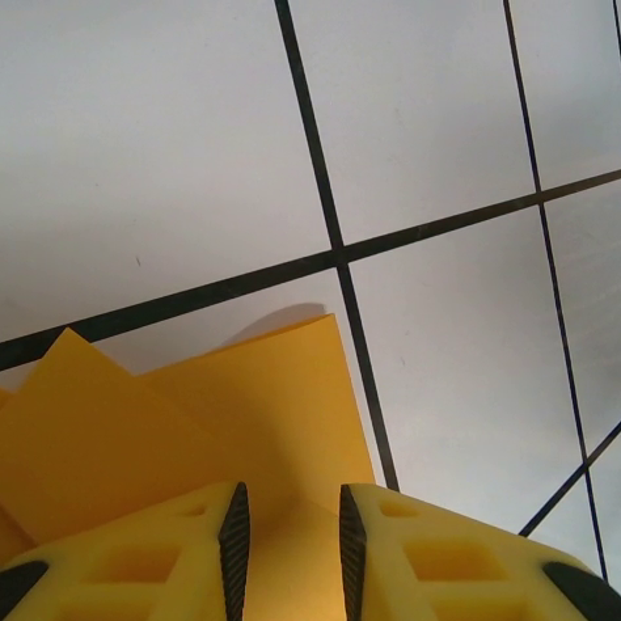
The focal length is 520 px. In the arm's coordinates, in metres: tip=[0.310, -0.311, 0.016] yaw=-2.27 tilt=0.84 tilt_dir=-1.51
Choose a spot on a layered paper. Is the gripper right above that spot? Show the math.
Layered paper: at (198, 434)
Going straight down, the gripper lands at: (268, 497)
Gap right in the image ≈ -0.017 m
Gap up in the image ≈ 0.013 m
Image right, in the arm's axes = (cos(yaw), sin(yaw)) = (cos(-2.27), sin(-2.27)) = (-0.644, -0.765)
Image up, in the arm's axes = (-sin(yaw), cos(yaw)) = (0.765, -0.644)
Move = gap right × image right + gap up × image up = -0.017 × (-0.644, -0.765) + 0.013 × (0.765, -0.644) = (0.021, 0.005) m
Target = tip + move = (0.310, -0.311) + (0.021, 0.005) = (0.331, -0.306) m
Length of the move = √(0.021² + 0.005²) = 0.022 m
Lined up (within 0.02 m)? 0.022 ≥ 0.02, so no
